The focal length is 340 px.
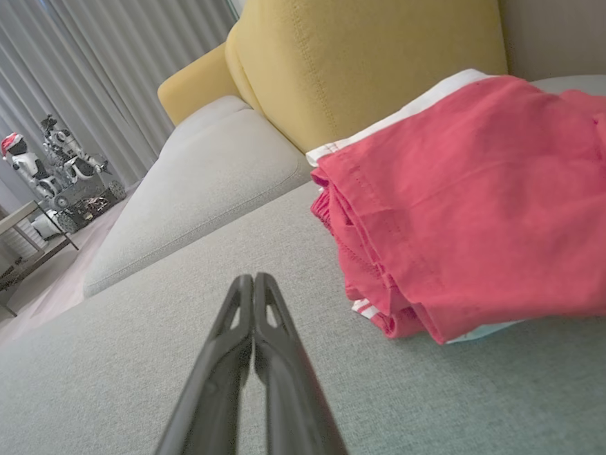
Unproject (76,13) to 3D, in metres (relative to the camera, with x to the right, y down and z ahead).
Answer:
(-2.067, -1.980, 2.957)

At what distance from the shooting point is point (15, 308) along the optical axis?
6.015ft

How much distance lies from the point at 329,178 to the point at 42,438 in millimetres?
308

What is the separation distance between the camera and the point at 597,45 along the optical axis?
47.7 centimetres

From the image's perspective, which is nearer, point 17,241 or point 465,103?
point 465,103

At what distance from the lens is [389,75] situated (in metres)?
0.540

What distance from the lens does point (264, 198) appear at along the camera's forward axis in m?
0.637

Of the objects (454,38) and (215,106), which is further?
(215,106)

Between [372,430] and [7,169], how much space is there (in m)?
4.376

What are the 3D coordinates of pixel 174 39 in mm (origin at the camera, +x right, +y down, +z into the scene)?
(-1230, -1801, 3250)

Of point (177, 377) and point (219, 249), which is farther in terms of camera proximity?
point (219, 249)

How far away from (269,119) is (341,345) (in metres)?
1.139

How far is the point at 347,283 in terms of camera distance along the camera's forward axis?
0.207 m

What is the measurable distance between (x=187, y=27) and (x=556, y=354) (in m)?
3.839

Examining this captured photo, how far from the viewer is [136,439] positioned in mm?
204

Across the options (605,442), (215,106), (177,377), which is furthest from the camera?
(215,106)

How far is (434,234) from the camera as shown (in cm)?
18.2

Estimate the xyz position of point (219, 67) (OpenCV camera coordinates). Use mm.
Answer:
(-636, -1208, 2610)

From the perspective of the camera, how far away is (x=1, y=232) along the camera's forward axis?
1.750 meters

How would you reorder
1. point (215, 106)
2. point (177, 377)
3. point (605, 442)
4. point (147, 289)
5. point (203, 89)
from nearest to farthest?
point (605, 442)
point (177, 377)
point (147, 289)
point (215, 106)
point (203, 89)

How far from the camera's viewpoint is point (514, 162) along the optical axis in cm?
19.4

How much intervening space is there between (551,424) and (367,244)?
10.9 centimetres

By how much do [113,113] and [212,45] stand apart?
120.2 cm
